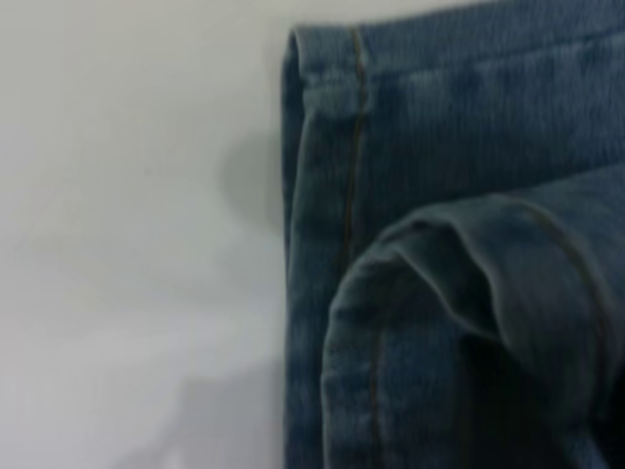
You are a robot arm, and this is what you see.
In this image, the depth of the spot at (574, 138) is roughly 16.8cm.
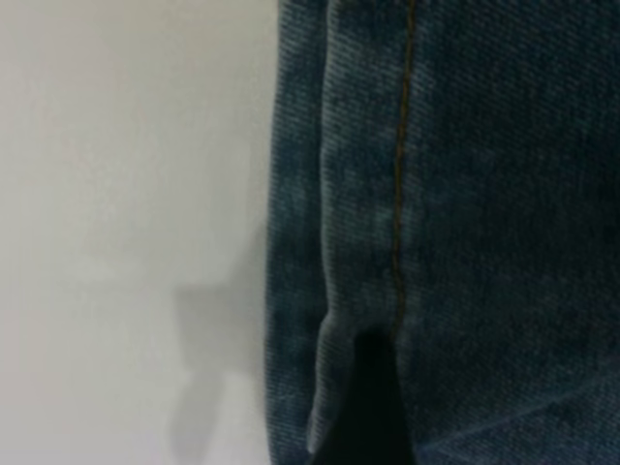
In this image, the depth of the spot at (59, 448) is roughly 14.0cm.
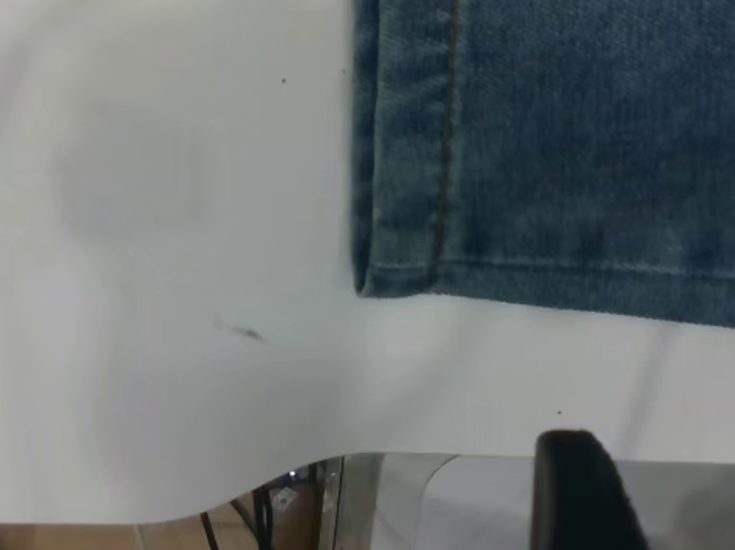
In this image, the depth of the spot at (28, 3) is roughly 19.6cm.
